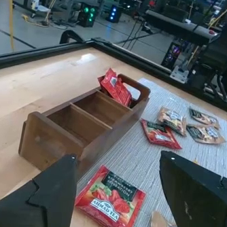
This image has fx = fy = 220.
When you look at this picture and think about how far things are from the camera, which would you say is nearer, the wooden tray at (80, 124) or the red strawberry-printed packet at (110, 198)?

the red strawberry-printed packet

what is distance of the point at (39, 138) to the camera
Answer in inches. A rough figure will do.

9 inches

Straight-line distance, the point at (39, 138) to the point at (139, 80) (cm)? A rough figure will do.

45 centimetres

